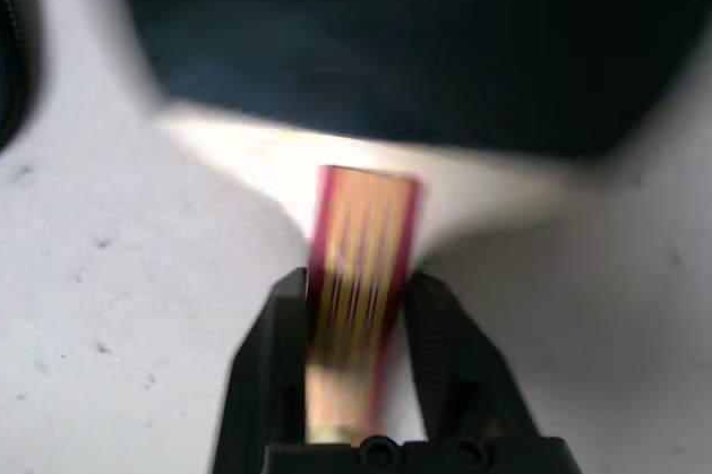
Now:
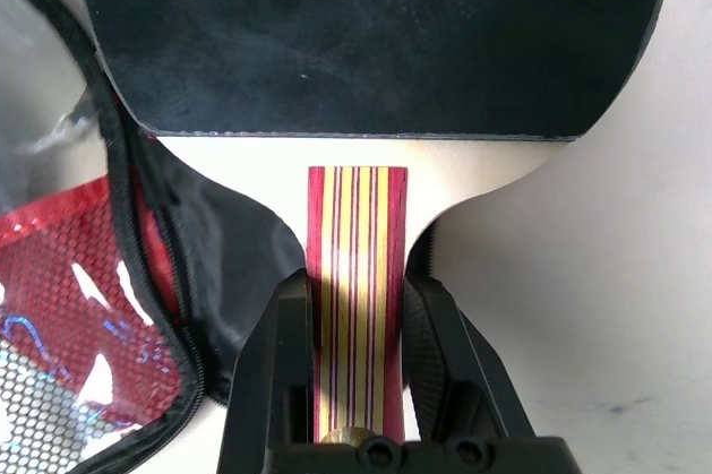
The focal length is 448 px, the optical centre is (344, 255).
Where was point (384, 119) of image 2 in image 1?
moved
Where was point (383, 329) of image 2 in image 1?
moved
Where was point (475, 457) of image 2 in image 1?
on the gripper
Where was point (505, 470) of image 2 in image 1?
on the gripper
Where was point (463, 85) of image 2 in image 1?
moved
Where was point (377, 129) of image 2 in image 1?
moved
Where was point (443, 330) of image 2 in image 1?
on the gripper
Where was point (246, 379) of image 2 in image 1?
on the gripper
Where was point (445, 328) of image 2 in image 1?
on the gripper
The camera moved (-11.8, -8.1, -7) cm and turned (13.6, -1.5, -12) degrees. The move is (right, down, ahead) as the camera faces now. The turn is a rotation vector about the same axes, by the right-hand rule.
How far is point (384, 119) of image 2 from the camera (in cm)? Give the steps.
Match in image 1: it moved, so can't triangulate
Depth by eye ≈ 11.2 cm
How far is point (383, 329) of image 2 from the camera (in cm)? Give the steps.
Match in image 1: it moved, so can't triangulate
Depth by eye ≈ 12.4 cm
